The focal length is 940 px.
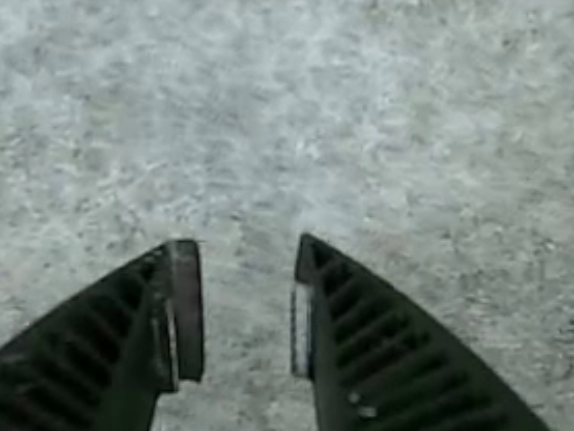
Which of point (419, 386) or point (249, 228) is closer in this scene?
point (419, 386)

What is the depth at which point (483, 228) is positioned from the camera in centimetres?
16.0

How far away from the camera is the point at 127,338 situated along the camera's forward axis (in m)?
0.113

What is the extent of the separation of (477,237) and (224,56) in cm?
5.2

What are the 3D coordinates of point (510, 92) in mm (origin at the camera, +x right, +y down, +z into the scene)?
(36, -20, 153)

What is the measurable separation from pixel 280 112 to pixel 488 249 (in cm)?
4.2

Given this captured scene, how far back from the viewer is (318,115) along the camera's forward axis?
0.151 m

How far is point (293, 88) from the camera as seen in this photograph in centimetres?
14.9

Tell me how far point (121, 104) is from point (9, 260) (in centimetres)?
3.2

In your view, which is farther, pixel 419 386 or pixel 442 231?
pixel 442 231

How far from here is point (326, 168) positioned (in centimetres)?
15.4

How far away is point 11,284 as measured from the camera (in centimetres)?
15.4

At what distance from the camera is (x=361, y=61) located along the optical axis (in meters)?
0.149

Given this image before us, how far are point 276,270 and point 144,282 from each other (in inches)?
1.55

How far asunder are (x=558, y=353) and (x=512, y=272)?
1.7 cm

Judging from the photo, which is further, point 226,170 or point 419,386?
point 226,170

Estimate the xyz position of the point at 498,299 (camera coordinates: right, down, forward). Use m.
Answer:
(0.036, 0.014, 0.164)

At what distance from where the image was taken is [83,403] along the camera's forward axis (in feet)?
0.334

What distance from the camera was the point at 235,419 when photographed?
0.541 ft

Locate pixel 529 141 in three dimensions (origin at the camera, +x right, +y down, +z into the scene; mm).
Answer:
(40, -12, 156)

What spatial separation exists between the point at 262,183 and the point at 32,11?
46 mm
